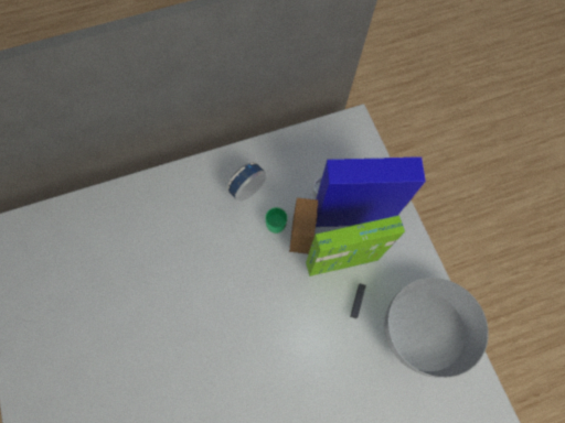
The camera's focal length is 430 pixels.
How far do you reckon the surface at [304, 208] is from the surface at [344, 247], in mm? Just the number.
127
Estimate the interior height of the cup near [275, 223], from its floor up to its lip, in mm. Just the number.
35
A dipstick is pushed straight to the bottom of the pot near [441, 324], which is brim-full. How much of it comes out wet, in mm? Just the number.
66
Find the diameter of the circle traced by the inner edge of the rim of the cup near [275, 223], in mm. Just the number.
43
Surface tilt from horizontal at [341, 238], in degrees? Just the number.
0
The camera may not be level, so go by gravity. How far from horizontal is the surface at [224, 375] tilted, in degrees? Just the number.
0
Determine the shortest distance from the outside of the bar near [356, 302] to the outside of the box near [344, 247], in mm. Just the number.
40
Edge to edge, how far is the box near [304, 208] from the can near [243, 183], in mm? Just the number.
97
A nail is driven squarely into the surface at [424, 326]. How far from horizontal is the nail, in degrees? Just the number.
90
